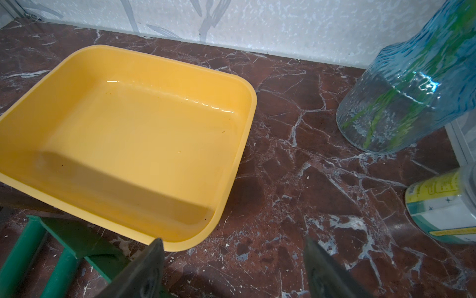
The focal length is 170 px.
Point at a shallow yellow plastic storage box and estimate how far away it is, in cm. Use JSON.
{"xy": [124, 135], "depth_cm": 30.9}
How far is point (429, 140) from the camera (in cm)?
30.4
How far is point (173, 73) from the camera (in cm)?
30.9
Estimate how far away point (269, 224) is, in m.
0.246
